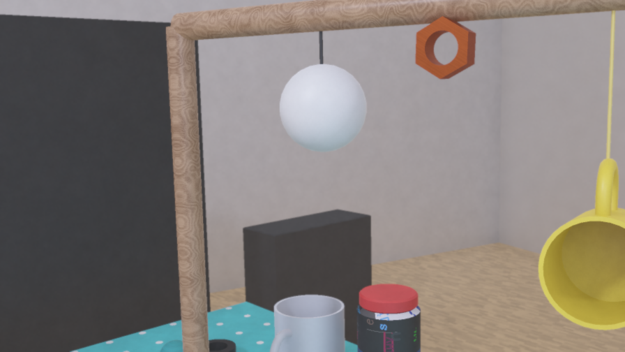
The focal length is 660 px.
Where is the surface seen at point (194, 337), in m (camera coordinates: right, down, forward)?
(-0.114, 0.157, 0.642)

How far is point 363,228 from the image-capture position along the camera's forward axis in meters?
2.71

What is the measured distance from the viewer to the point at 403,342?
0.72 metres

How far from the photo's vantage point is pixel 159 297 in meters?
1.20

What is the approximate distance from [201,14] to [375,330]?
0.38 meters

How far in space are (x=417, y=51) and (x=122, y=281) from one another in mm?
829

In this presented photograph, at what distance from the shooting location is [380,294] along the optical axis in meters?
0.74

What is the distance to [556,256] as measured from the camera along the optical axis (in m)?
0.49

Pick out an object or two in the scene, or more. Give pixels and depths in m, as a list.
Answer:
- jar [388,319]: 0.719 m
- ball [323,107]: 0.516 m
- nut [428,42]: 0.484 m
- mug [589,260]: 0.494 m

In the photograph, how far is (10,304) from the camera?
1028 millimetres

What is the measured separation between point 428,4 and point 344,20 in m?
0.07

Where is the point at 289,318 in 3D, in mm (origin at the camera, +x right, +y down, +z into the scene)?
(-27, 167, 774)

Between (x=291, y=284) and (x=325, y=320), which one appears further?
(x=291, y=284)

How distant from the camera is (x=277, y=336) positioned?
29.80 inches

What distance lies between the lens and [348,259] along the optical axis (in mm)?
2672

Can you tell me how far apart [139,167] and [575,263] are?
32.57 inches

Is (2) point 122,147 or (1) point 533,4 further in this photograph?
(2) point 122,147

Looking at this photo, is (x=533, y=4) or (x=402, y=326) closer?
(x=533, y=4)
